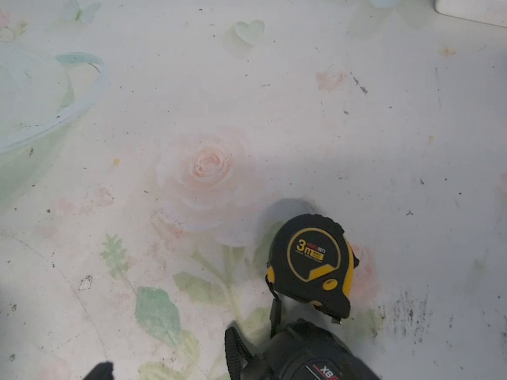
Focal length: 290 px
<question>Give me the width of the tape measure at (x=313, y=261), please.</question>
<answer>6.1 cm</answer>
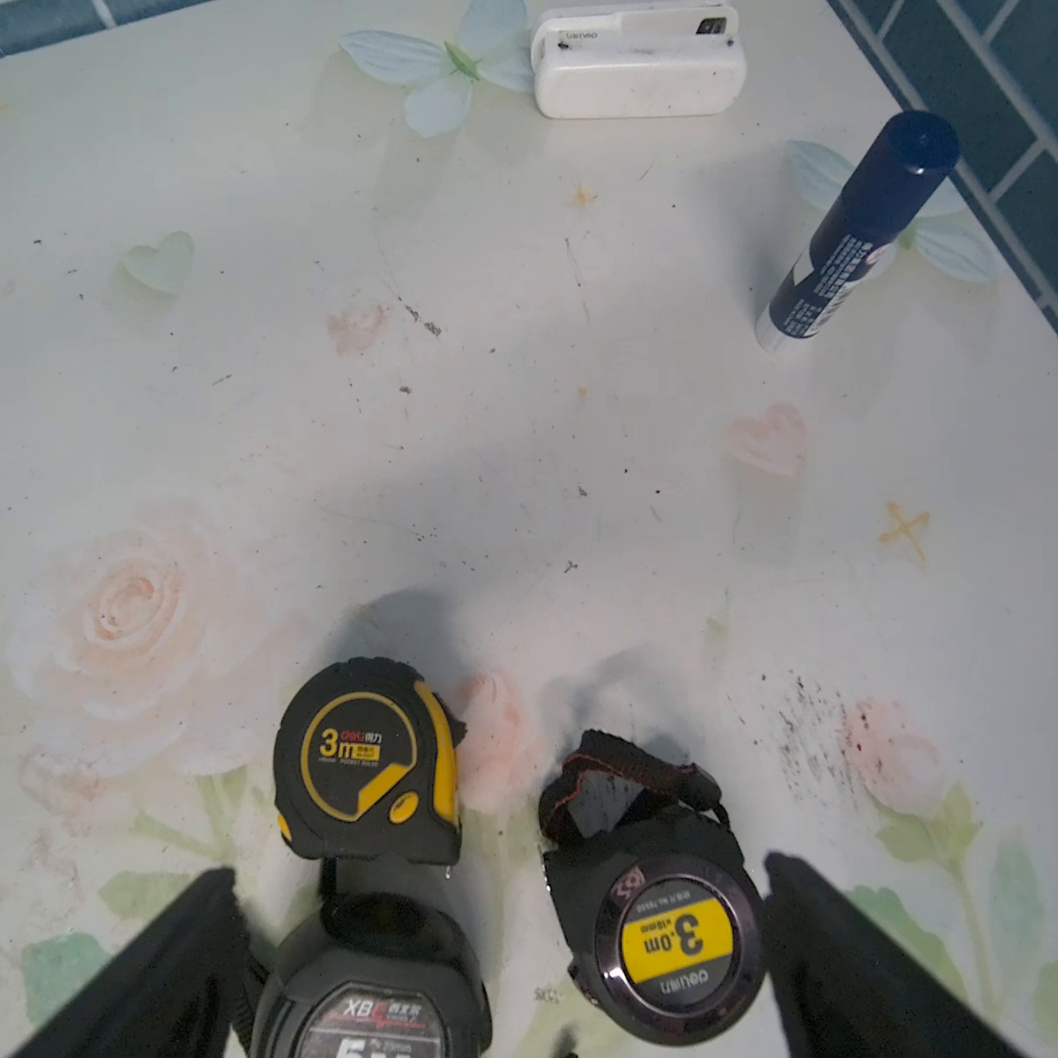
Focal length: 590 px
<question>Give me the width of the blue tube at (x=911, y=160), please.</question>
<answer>2.4 cm</answer>
